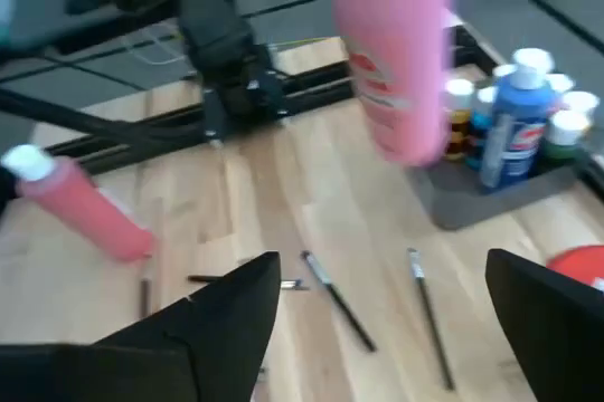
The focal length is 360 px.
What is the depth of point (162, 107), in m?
0.598
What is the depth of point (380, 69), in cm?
17.0
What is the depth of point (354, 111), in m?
0.541
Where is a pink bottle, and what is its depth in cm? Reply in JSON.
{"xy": [54, 183], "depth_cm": 32.6}
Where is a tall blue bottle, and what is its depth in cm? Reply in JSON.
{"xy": [526, 96], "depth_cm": 31.3}
